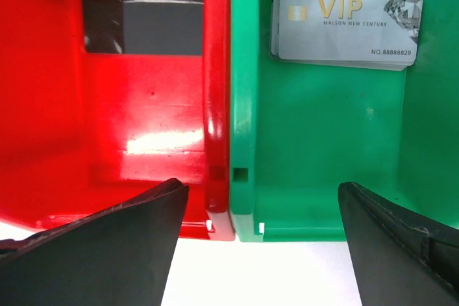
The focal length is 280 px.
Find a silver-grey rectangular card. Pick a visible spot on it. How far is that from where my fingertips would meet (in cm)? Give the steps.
Where the fingertips would meet: pixel (261, 183), depth ≈ 14.9 cm
Silver-grey rectangular card: pixel (347, 26), depth ≈ 16.8 cm
Ahead = object depth − fingertip depth = 16.8 − 14.9 = 1.9 cm
Right of the fingertips ≈ 5.1 cm
Down from the fingertips ≈ -9.2 cm
Total distance = √(ahead² + right² + down²) = √(1.9² + 5.1² + (-9.2)²) = 10.7 cm
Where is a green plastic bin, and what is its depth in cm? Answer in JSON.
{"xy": [243, 91], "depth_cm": 11.0}
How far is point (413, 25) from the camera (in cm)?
16.8
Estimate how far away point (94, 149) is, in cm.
19.3
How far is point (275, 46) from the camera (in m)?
0.172
